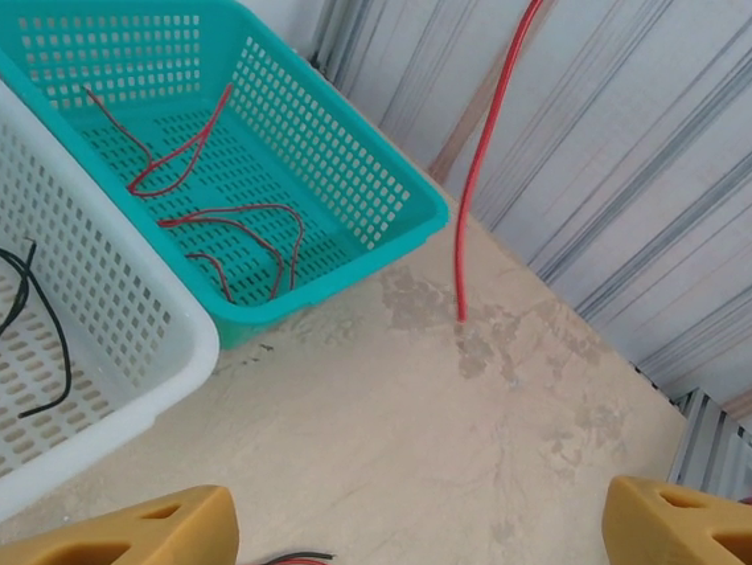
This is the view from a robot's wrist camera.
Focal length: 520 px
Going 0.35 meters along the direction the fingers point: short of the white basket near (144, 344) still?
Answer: no
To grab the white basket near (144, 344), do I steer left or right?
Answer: left
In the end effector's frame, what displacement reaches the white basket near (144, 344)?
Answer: left: 0.176 meters, down: 0.093 meters, forward: 0.221 meters
